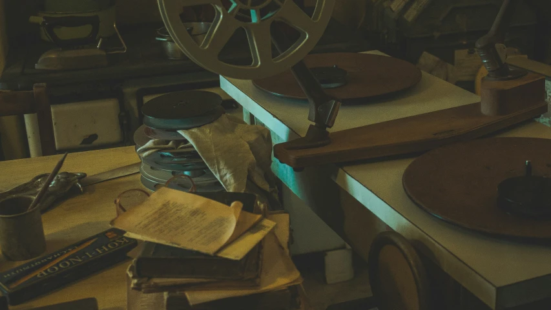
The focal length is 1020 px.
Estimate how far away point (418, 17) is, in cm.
328.0
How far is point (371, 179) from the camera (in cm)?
198.2
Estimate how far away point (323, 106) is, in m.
2.096
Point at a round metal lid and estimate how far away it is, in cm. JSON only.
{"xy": [184, 121], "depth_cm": 223.1}
